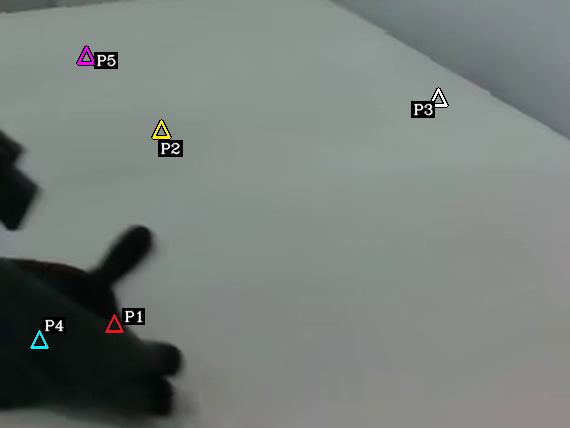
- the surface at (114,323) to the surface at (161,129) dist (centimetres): 21
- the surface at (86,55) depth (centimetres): 75
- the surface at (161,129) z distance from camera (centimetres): 66
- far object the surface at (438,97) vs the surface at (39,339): surface at (438,97)
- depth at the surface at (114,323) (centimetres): 47
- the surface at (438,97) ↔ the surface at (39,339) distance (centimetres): 38
